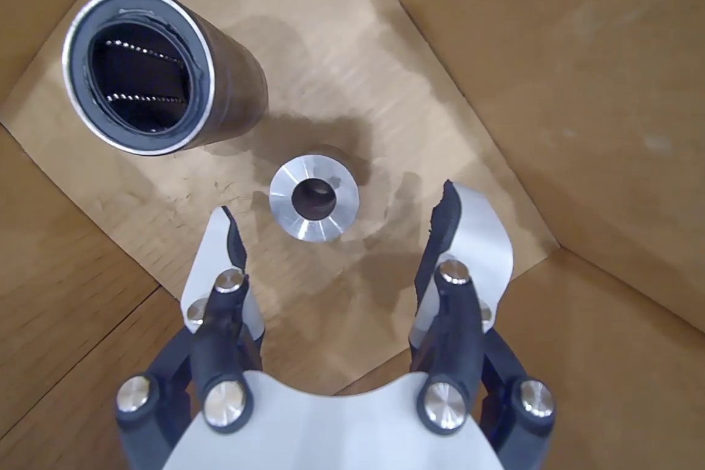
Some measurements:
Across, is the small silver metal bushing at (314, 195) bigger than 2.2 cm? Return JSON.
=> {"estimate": true}
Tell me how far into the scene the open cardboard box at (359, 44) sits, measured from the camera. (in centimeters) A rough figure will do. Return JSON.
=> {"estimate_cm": 15}
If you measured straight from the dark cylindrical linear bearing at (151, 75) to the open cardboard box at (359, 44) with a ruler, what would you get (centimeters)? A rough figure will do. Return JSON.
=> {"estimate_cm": 10}
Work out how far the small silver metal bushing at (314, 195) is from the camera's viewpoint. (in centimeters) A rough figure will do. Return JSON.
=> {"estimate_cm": 13}
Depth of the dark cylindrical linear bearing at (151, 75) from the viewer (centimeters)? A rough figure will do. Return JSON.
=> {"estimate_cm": 11}
